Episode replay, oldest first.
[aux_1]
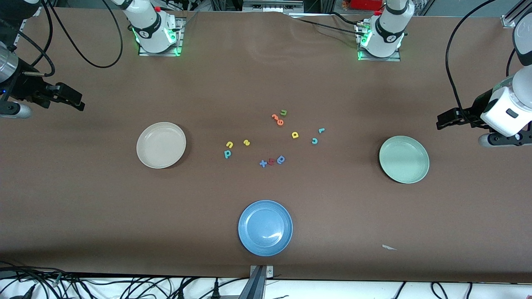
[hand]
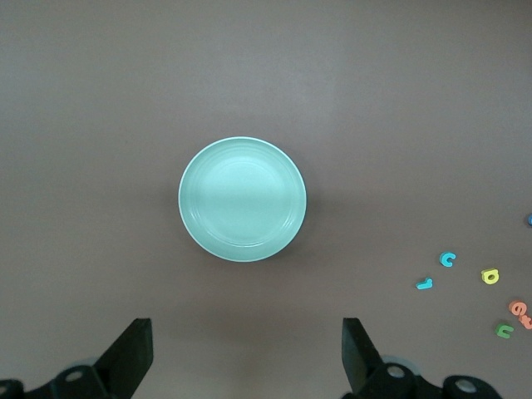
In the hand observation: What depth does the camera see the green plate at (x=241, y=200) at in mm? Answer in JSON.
{"answer_mm": 520}
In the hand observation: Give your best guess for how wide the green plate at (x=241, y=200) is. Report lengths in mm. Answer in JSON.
{"answer_mm": 199}
